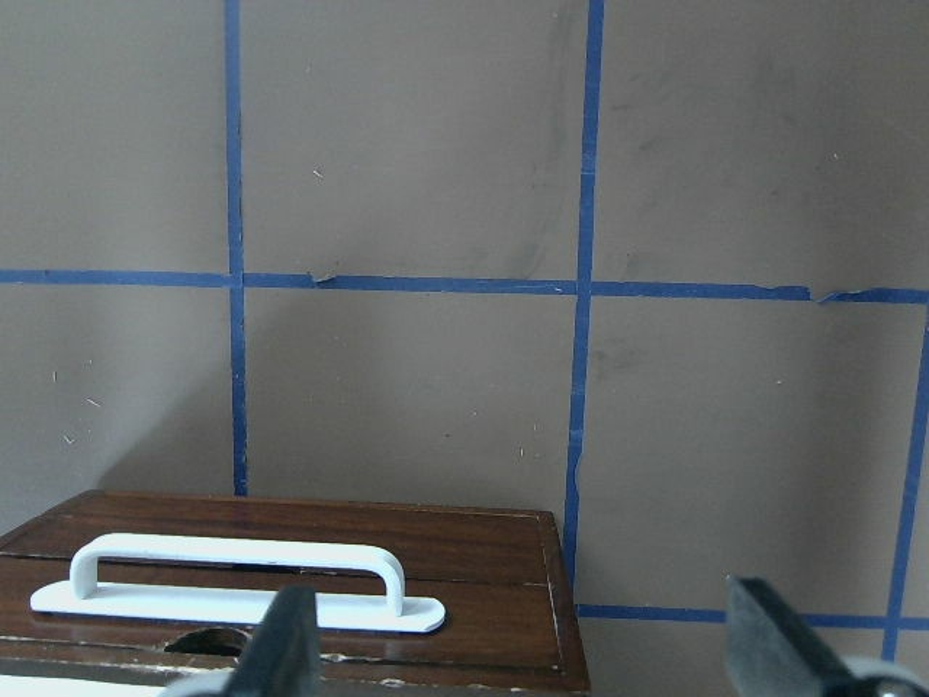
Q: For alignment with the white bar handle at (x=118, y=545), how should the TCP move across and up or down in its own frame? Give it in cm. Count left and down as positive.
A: 18, 5
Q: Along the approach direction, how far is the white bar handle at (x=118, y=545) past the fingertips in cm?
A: 16
